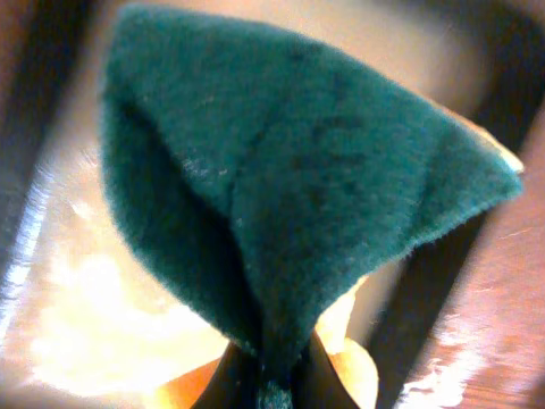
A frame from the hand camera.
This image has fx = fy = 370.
Assess if point (31, 91) is at a larger distance from the camera than point (441, 362). no
Which has the larger depth value, point (475, 365) or point (207, 351)? Reply in plain English. Probably point (475, 365).
What's the distance from my viewpoint to point (312, 377)? Reply in plain English. 2.6 in.
how far apart point (312, 377) and point (31, 91)
Reply in plain English. The distance is about 6.6 in.
What distance is point (119, 267) from the camera at? Reply in plain English. I'd estimate 7.1 in.
Tell me the distance from the viewpoint to point (372, 21). Reply in plain English. 6.8 in or so.
